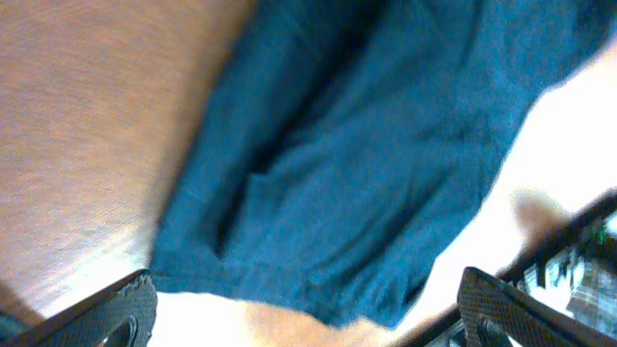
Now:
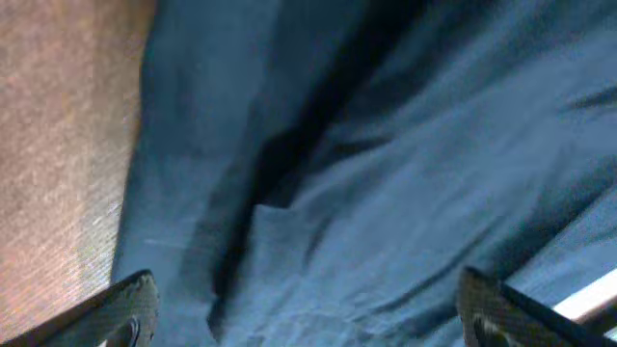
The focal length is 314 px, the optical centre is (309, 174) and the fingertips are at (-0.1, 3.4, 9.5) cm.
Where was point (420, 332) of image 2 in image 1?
[344, 281]
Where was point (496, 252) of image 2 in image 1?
[386, 226]
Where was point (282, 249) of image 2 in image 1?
[262, 204]
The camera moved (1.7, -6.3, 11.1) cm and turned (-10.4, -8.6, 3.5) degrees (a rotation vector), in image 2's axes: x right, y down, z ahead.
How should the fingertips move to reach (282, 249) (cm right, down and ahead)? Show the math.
Same point in image 1: (262, 204)
Lens distortion: small
Corrected for the turn = (262, 204) rotated by (10.4, 8.6, -3.5) degrees = (310, 148)
Shift in y = 148 - 249 = -101 px
Pixels from centre = 148 - 174 = -26 px
Depth = (focal length * move down - pixels from centre * move ahead) / shift = (314 * (-6.3) - (-26) * 11.1) / (-101) = (-1978.2 - (-288.6)) / (-101) = -1689.6 / (-101) = 16.7 cm
Right of the camera = (x - centre x) * depth / focal length = (282 - 309) * 16.7 / 314 = -1.4 cm
Down from the camera = (y - centre y) * depth / focal length = (249 - 174) * 16.7 / 314 = 4.0 cm
From the fingertips = (right, down, depth) - fingertips = (-1.4, 4.0, 16.7) - (-0.1, 3.4, 9.5) = (-1.3, 0.6, 7.2) cm
Between the fingers? no
